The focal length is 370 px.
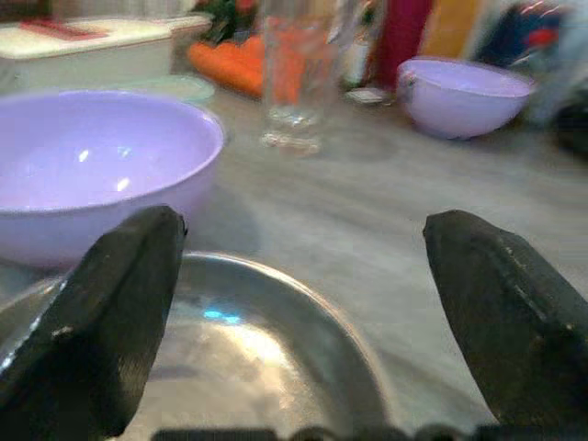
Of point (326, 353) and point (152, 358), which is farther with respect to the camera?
point (326, 353)

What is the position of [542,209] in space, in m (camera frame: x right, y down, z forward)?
(0.199, -0.004, 0.297)

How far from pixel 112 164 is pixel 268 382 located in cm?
16.7

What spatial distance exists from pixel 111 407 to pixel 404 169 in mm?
317

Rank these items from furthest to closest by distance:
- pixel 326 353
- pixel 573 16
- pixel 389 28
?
pixel 389 28, pixel 573 16, pixel 326 353

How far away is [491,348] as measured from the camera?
70mm

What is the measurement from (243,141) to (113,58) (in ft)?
0.552

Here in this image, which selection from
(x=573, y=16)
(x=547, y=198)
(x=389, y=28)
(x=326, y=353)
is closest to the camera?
(x=326, y=353)

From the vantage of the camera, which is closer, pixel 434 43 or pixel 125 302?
pixel 125 302

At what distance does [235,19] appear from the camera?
22.35 inches

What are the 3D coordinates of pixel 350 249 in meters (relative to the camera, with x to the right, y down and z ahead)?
(0.035, 0.022, 0.234)

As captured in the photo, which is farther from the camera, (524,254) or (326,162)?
(326,162)

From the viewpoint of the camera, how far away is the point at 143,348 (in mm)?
72

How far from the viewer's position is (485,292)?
0.071 m

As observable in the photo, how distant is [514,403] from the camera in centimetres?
6.5

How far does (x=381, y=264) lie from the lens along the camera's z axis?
224mm

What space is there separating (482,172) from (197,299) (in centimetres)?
29.3

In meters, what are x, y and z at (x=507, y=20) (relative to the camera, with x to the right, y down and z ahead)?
(0.255, -0.232, 0.446)

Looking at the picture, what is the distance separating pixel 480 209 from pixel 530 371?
0.253 m

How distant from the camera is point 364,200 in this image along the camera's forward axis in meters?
0.287

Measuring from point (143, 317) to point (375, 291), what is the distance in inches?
5.97

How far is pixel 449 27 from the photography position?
457 mm

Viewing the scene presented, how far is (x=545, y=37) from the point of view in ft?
1.373
